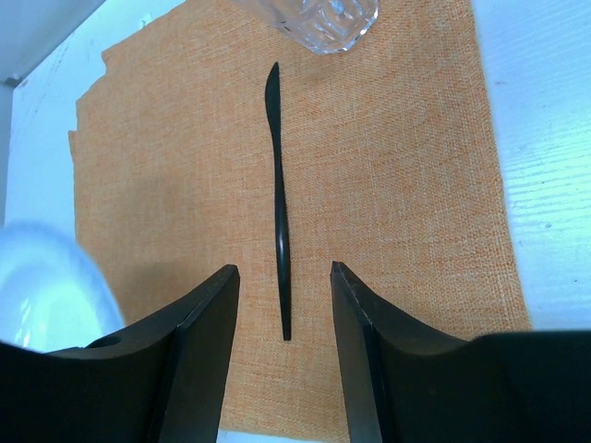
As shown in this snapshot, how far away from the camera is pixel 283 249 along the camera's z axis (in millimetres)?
262

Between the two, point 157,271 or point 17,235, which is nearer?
point 17,235

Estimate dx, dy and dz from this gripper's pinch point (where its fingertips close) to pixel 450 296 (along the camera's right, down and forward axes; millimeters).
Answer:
(85, 19, 40)

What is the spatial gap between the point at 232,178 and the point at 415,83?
158mm

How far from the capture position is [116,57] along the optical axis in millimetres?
425

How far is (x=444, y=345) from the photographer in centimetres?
6.6

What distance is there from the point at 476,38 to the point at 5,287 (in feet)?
1.139

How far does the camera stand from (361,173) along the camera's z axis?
0.236 m

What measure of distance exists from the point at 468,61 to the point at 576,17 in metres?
0.054

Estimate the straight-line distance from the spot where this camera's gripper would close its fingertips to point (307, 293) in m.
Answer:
0.105

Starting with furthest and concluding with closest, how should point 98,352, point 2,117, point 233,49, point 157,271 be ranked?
point 2,117
point 157,271
point 233,49
point 98,352

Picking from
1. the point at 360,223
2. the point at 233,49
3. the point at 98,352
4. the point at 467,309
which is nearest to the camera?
the point at 98,352

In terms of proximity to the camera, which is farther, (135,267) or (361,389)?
(135,267)

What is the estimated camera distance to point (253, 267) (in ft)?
0.924

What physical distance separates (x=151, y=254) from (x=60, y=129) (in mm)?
319

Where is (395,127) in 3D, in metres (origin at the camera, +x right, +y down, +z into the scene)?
(0.060, -0.059, 0.224)

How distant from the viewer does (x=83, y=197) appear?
0.436 meters

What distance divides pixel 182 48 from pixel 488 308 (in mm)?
342

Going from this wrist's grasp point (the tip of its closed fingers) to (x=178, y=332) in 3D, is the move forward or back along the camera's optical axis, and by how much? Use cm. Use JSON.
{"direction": "back", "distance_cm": 6.9}

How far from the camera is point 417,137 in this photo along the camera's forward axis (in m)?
0.213

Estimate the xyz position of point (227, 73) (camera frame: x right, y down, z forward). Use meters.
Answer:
(-0.061, -0.131, 0.316)

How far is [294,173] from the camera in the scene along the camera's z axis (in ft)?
0.878

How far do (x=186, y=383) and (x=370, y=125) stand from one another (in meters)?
0.197

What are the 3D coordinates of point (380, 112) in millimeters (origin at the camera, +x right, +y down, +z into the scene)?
(53, -71, 231)

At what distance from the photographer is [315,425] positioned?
23.4 cm

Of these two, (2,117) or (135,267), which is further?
(2,117)

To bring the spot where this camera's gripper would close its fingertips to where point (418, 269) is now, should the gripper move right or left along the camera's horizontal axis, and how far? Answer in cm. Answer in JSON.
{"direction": "right", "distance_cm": 7.3}
